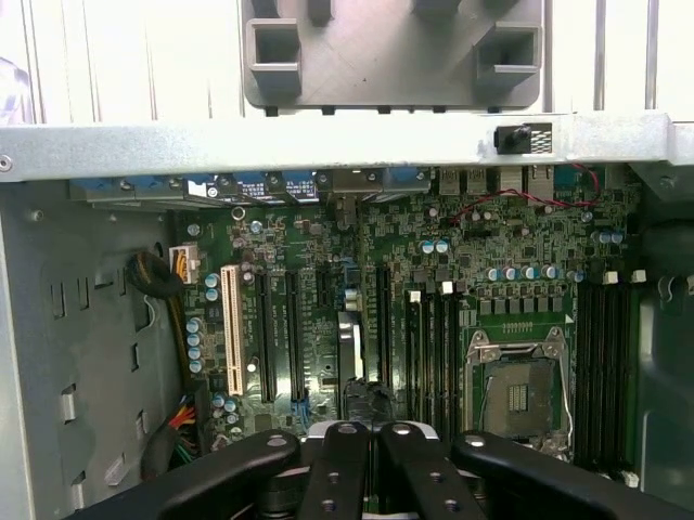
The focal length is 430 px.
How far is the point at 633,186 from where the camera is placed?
11.73 inches

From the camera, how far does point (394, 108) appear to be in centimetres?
30.4

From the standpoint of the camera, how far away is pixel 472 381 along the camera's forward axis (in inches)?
11.91

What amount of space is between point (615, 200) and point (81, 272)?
1.081 feet

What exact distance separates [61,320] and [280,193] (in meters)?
0.10

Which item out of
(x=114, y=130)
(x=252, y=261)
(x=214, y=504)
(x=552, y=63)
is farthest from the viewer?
(x=552, y=63)

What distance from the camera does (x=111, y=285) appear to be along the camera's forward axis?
20.9 cm

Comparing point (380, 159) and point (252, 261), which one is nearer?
point (380, 159)

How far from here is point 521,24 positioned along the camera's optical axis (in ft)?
0.85

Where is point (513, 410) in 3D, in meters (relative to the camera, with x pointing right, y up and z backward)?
(0.121, -0.105, -0.306)

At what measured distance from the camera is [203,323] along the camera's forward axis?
0.29 m

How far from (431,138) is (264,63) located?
0.577ft

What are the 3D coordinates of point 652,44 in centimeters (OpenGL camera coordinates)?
(22.7, 16.3, -31.3)

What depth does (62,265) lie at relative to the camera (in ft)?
0.56

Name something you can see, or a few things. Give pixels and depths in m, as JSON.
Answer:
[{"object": "gpu", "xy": [347, 358], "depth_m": 0.222}, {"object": "bare CPU socket", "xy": [521, 378], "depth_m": 0.304}]

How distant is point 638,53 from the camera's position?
31.3 cm

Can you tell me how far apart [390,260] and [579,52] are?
20.8 centimetres
